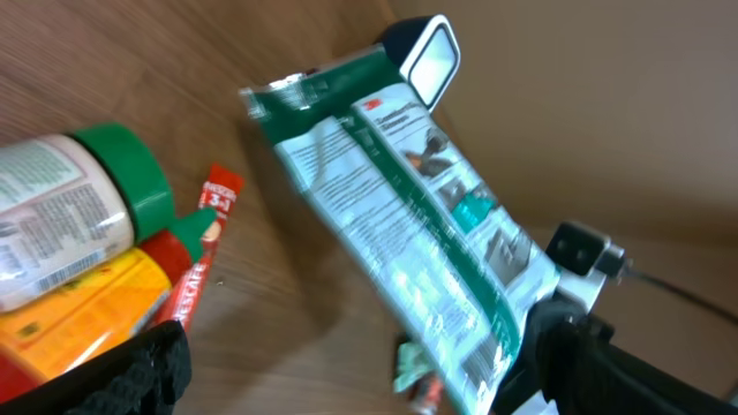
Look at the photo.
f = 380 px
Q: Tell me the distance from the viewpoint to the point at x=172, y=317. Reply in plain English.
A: It's roughly 264 millimetres from the lens.
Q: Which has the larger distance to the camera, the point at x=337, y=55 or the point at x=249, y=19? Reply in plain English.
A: The point at x=337, y=55 sits farther back.
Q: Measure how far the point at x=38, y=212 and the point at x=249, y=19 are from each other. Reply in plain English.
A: roughly 227 millimetres
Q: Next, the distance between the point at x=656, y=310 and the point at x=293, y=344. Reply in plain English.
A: My estimate is 836 millimetres.
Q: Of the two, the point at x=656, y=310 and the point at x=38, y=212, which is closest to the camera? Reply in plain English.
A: It looks like the point at x=38, y=212 is nearer.
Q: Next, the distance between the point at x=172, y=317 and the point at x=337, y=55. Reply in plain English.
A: It's about 302 millimetres.
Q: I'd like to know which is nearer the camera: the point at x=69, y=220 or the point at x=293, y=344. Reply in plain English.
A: The point at x=69, y=220 is closest.
